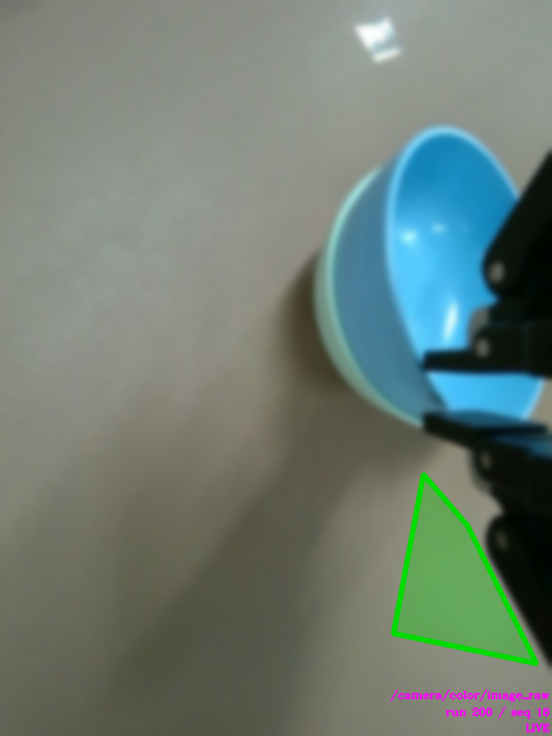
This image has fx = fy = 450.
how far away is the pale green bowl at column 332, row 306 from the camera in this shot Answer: The camera is 18.5 centimeters from the pale green bowl at column 332, row 306.
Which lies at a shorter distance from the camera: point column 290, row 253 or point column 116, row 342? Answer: Point column 116, row 342, by the look of it.
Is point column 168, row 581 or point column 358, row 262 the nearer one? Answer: Point column 358, row 262 is closest.
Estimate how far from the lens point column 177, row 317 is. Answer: It's roughly 21.5 centimeters from the lens.
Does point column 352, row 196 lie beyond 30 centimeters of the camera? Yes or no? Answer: no
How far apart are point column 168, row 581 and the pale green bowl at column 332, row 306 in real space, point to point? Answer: 14.3 centimeters or so.
